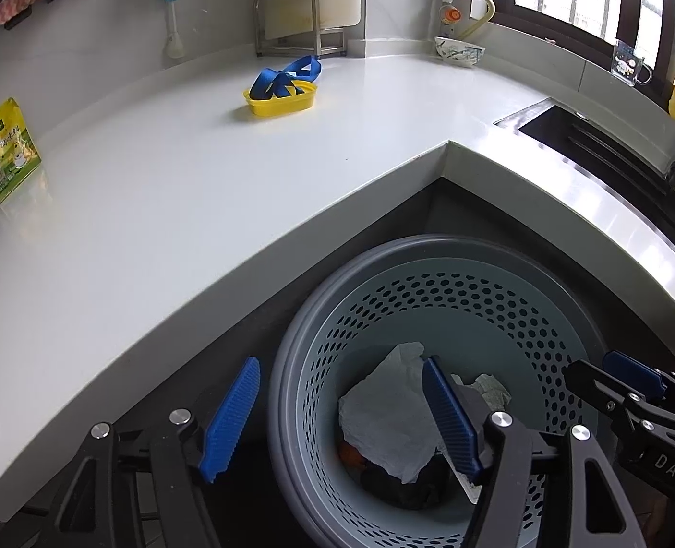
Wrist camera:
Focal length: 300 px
Question: how far the spot at pixel [141, 80] from the spot at pixel [474, 179]
(Unit: inches)
Answer: 24.8 in.

Question: what depth is the spot at pixel [474, 179] at
(Unit: inches)
Answer: 8.5 in.

Question: How far from the camera would you say the spot at pixel [578, 313] is, in inches?
Answer: 7.3 in.

Question: What's the depth of the spot at pixel [436, 213] in this frame, in inches?
Answer: 10.8 in.

Question: Where along the depth axis is the spot at pixel [331, 333], counting from the camera, in inches?
Answer: 8.8 in.

Question: How far away does the spot at pixel [204, 377] sit from the point where this was shot, in inches?
Answer: 6.1 in.

Question: distance camera the spot at pixel [141, 80]
(Unit: inches)
Answer: 15.8 in.

